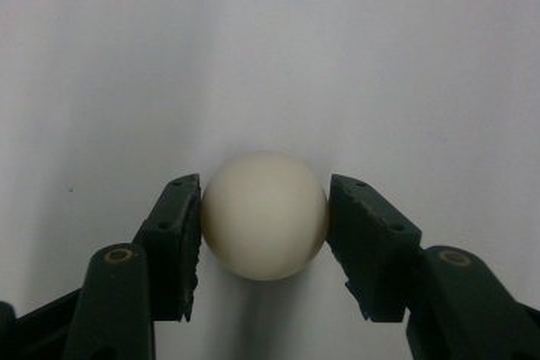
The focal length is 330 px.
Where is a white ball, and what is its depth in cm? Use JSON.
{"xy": [264, 203], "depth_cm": 8.2}
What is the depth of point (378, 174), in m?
0.124
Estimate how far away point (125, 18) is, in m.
0.131
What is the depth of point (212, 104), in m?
0.128
